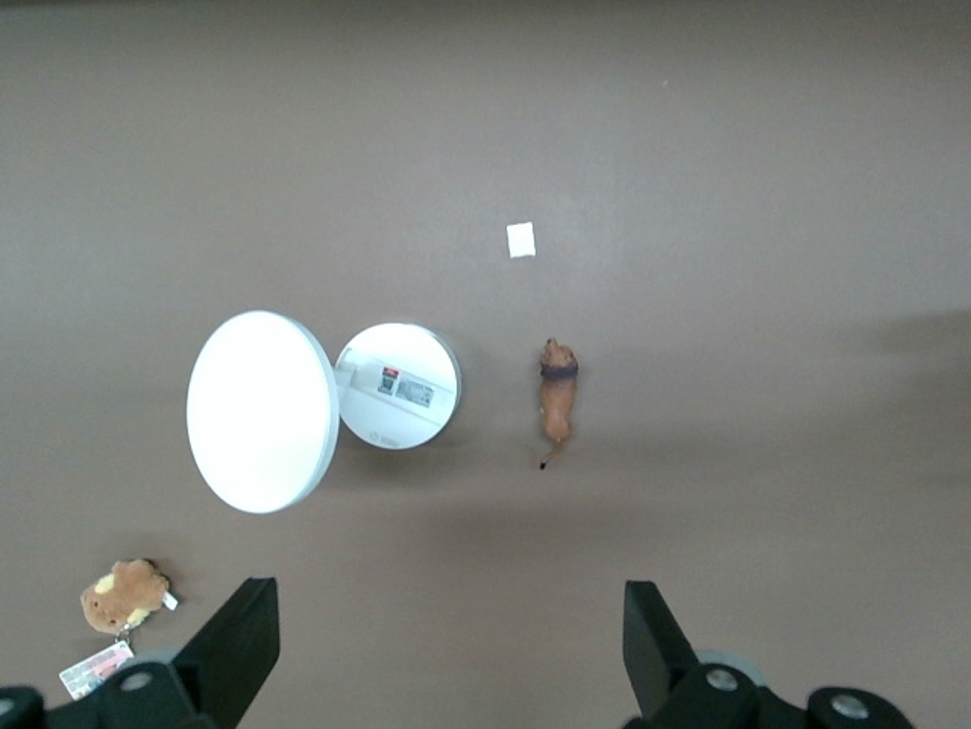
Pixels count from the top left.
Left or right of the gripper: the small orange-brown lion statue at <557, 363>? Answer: right
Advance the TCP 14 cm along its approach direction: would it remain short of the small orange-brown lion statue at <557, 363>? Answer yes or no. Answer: yes
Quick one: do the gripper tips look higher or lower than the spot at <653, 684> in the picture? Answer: higher
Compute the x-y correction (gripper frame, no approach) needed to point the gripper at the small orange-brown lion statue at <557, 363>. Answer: right: 6.6 cm, up: 4.0 cm
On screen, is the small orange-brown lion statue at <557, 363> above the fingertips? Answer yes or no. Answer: yes
